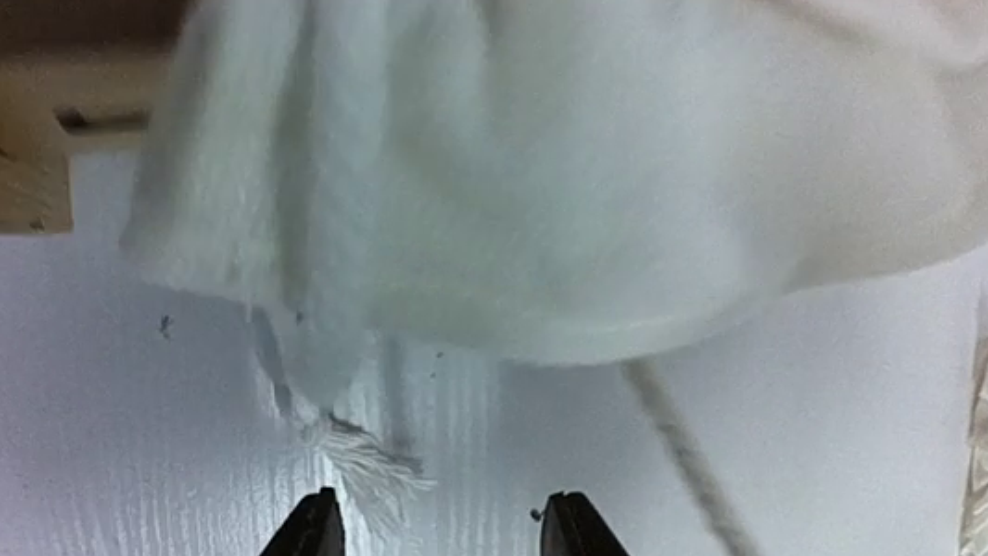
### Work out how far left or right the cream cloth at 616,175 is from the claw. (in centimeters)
It comes to 1.6 centimeters to the right.

